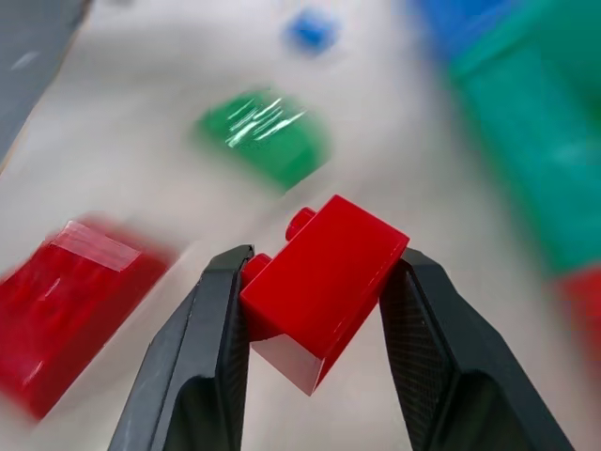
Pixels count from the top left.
I wonder if pixel (x=90, y=291) is further away from the camera than pixel (x=271, y=188).
1: Yes 2: No
2

I wonder if pixel (x=453, y=349) is further away from the camera than pixel (x=320, y=230).
1: No 2: Yes
1

Determine the distance from pixel (x=320, y=230) to pixel (x=308, y=420).
1: 0.076m 2: 0.043m 3: 0.014m 4: 0.024m
2

Tell me how far into the scene pixel (x=308, y=420) sits, measured from the camera.
1: 0.045m 2: 0.024m 3: 0.083m 4: 0.013m
3

